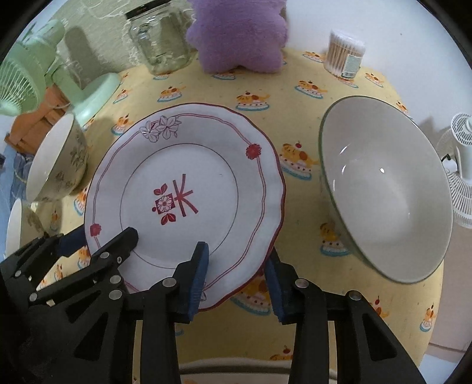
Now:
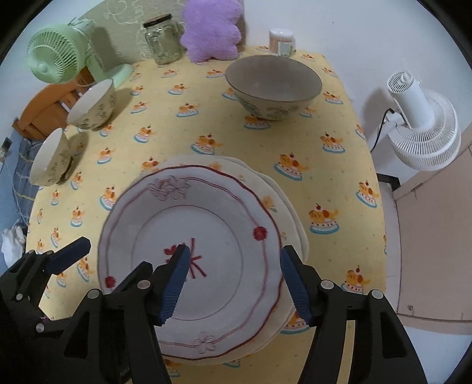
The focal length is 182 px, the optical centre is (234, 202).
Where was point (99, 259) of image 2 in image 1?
moved
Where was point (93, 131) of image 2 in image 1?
[66, 196]
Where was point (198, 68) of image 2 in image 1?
[217, 86]
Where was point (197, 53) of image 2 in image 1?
[214, 59]
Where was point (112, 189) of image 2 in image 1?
hidden
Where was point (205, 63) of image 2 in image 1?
[228, 77]
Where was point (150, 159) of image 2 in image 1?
hidden
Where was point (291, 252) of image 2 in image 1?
on the gripper
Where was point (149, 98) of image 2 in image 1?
hidden
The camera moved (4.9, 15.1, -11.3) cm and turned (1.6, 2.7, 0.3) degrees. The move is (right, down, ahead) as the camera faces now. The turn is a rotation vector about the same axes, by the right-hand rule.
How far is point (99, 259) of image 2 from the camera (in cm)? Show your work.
Match in image 1: it moved, so can't triangulate
Estimated depth ~ 14.0 cm
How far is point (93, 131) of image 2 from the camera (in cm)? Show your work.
Match in image 1: (66, 196)
Lens distortion: too large to triangulate
Estimated depth ~ 28.4 cm
